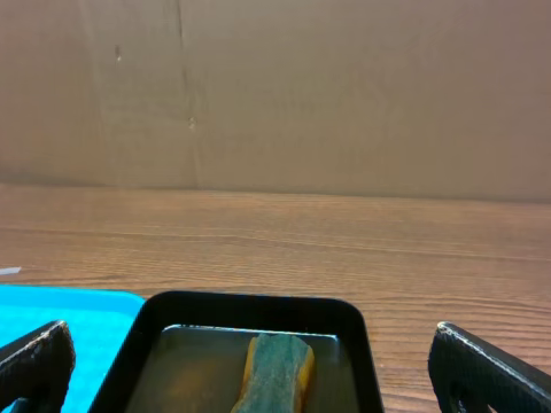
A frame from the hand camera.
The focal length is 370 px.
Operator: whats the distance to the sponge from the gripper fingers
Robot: 20.0 centimetres
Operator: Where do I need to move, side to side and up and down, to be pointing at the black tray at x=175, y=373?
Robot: 6.1 centimetres left, 17.8 centimetres down
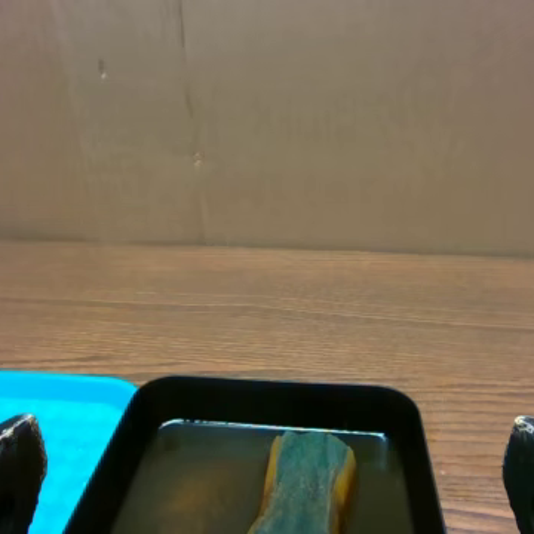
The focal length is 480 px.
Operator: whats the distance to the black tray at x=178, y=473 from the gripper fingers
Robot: 24.2 centimetres
